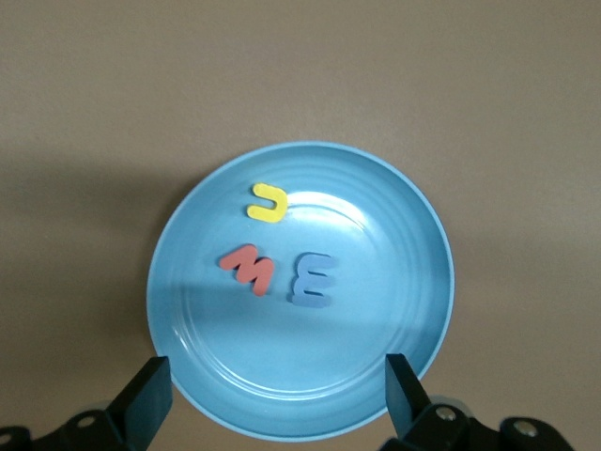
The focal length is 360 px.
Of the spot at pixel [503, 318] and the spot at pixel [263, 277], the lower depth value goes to the spot at pixel [263, 277].
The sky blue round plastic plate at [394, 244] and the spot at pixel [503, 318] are 12 cm apart.
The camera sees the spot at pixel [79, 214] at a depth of 22 cm.
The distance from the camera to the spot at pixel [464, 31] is 25 cm.
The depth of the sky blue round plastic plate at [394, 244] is 25 cm.
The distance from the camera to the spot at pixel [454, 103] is 25 cm.
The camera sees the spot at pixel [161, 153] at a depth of 23 cm.
